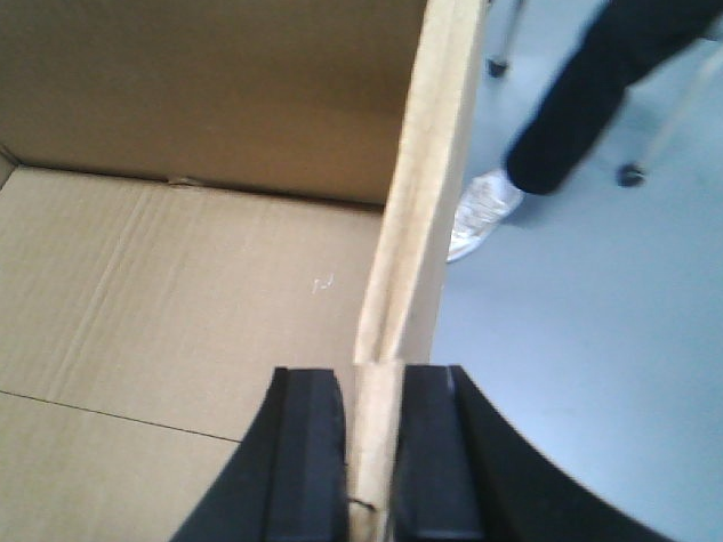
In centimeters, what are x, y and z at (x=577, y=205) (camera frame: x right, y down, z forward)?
(54.0, -16.4, 141.4)

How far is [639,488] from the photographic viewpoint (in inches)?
45.72

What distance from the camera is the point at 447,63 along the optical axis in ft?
0.45

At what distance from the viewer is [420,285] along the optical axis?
0.12m

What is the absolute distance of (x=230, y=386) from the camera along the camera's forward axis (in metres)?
0.31

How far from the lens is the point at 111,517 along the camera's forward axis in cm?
28.9

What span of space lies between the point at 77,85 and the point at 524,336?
1.14m

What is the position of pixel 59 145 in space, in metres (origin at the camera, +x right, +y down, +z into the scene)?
(-0.183, -0.077, 0.344)

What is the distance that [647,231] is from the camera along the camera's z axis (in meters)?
1.38

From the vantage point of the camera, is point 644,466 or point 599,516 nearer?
point 599,516

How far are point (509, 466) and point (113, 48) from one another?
26.2 centimetres

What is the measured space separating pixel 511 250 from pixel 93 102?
1.10 metres

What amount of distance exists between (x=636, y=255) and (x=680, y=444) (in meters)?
0.43

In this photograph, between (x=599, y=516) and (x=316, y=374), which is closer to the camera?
(x=599, y=516)

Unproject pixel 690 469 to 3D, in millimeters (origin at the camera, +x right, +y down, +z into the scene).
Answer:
(671, 406, 1175)

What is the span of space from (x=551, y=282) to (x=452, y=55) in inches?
49.24

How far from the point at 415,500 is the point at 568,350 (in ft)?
4.21

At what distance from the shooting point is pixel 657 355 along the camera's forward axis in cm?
126.4

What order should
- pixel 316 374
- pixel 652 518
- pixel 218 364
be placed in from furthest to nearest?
pixel 652 518 → pixel 218 364 → pixel 316 374

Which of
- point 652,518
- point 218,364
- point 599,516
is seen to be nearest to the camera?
point 599,516

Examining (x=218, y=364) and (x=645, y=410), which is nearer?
(x=218, y=364)

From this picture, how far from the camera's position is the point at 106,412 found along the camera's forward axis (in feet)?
1.02

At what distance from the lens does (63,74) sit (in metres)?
0.28
